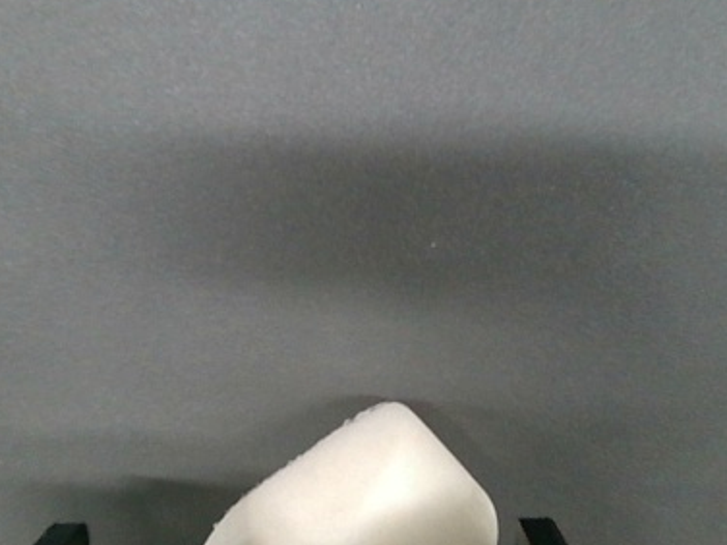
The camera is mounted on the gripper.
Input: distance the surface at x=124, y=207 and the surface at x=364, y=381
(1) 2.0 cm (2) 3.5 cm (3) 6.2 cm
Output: (3)
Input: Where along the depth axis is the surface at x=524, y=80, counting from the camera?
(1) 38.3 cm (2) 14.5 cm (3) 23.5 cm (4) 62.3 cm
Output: (2)
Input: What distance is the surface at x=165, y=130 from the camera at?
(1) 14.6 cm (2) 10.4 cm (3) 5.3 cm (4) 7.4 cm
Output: (1)
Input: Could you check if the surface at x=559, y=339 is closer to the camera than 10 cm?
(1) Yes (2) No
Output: (2)
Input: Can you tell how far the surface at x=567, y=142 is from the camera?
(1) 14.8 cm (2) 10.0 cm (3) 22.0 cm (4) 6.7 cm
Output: (1)
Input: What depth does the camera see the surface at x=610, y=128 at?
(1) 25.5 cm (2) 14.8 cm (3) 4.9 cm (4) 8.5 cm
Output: (2)
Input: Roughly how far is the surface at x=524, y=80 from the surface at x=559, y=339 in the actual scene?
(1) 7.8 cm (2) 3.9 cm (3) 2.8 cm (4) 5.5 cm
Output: (4)
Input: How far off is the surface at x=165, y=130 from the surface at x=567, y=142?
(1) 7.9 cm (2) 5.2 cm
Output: (1)
